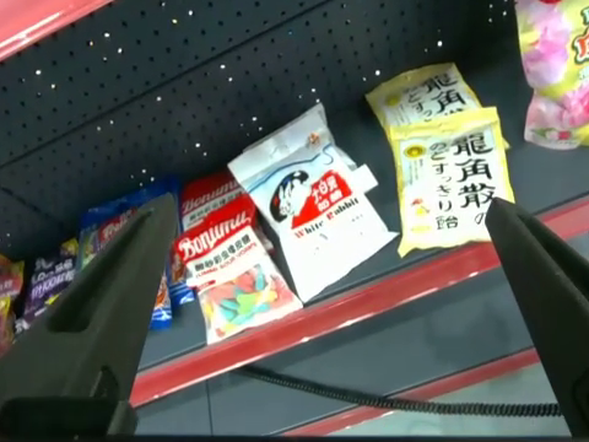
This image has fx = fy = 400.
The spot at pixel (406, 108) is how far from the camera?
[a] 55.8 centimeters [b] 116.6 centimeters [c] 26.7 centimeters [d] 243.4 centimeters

[a]

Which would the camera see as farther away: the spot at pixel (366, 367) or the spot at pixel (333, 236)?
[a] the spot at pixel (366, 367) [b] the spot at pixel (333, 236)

[a]

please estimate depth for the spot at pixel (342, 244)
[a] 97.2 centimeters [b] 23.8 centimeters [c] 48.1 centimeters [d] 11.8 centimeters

[c]

